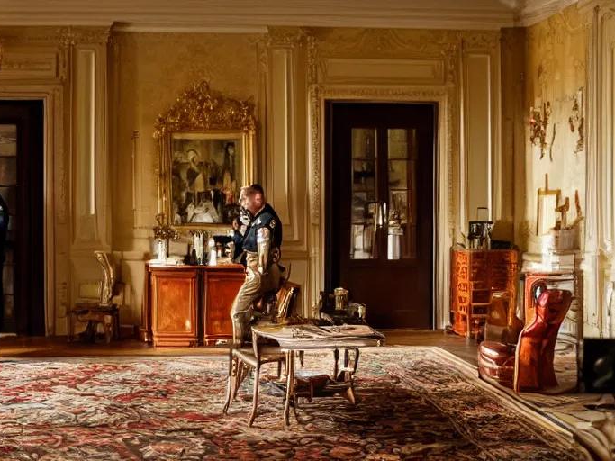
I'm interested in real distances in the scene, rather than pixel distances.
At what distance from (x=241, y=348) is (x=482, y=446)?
201 cm

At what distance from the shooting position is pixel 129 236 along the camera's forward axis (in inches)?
428

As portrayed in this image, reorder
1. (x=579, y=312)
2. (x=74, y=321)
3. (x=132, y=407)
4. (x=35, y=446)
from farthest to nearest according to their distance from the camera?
(x=74, y=321) > (x=579, y=312) > (x=132, y=407) > (x=35, y=446)

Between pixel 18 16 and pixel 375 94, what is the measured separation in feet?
14.2

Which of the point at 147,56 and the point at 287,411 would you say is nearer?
the point at 287,411

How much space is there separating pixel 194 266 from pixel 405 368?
2809 millimetres

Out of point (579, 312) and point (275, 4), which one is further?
point (275, 4)

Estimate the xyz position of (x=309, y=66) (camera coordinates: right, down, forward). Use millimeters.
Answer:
(22, -1990, 10969)

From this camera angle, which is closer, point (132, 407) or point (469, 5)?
point (132, 407)

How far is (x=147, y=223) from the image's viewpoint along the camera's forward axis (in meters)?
10.9

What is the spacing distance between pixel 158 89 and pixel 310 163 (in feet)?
6.65

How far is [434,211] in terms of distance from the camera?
11.3 metres

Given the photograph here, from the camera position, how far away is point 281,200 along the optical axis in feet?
35.9

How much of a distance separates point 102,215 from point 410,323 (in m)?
4.01

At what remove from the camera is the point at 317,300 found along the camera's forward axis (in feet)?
36.0

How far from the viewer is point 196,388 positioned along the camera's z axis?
754cm

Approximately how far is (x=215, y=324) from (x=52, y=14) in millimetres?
4114

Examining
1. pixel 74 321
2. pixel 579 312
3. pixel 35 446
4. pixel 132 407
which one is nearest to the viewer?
pixel 35 446

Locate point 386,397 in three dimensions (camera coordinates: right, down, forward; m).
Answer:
(0.63, 1.33, 7.20)

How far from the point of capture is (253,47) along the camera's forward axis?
10.9 metres

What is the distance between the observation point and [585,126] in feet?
31.4

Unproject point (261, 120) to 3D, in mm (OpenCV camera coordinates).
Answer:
(-554, -1330, 10920)

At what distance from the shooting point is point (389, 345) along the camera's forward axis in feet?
32.9
